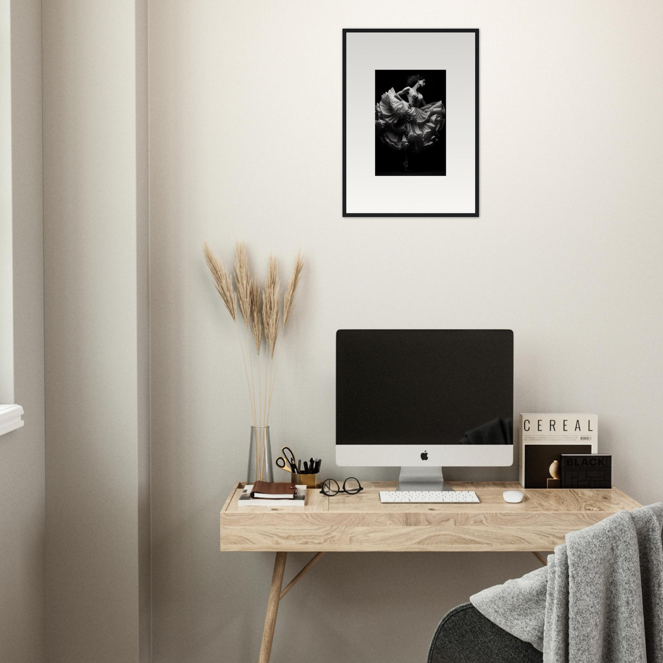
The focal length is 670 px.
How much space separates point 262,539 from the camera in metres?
1.84

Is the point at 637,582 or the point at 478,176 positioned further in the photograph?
the point at 478,176

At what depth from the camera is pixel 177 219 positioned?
2.21 meters

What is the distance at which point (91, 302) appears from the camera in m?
2.05

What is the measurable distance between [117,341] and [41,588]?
0.79 metres

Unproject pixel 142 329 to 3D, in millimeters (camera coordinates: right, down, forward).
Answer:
(-608, -5, 2151)

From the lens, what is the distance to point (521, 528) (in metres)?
1.84

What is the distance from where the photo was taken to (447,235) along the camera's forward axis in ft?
7.26

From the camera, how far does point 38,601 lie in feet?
6.62

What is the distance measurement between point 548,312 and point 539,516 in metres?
0.70

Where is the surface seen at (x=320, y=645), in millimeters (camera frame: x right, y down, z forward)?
(-36, 1055, 2239)

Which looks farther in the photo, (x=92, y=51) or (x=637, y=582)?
(x=92, y=51)

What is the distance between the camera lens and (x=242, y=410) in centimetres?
223

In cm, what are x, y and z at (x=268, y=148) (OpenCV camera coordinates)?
(-21, -61, 221)

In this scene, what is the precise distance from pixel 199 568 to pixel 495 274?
4.56 ft

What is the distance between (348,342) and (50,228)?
978 millimetres

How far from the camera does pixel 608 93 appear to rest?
2202 mm

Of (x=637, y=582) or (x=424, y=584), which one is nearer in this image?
(x=637, y=582)

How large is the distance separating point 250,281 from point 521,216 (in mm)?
918

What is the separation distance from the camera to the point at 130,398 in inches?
81.4

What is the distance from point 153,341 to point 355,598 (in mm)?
1097
